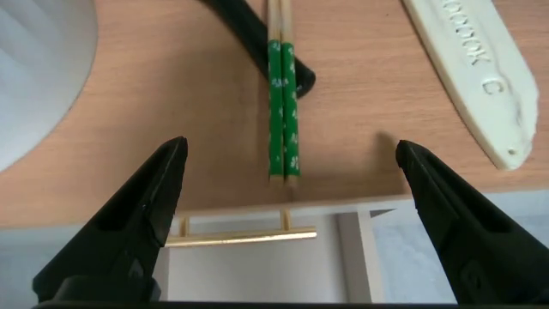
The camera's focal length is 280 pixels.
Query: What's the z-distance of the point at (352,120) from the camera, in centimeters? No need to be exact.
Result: 16
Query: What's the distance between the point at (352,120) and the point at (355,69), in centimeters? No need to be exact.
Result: 4
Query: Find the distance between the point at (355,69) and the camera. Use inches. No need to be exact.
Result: 7
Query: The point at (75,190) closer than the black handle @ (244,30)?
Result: Yes
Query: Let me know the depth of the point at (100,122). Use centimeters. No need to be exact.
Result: 16
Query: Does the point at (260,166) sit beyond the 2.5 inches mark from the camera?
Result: Yes
